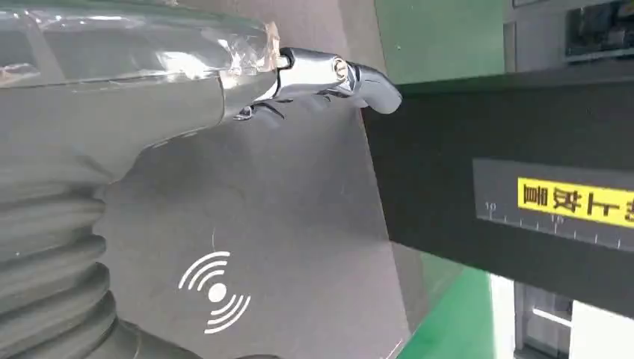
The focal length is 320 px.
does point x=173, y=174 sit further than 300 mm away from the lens No
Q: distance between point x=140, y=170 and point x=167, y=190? Around 16 mm
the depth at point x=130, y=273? Around 157 mm
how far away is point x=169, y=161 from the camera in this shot Around 163 mm
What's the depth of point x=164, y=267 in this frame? Around 168 mm
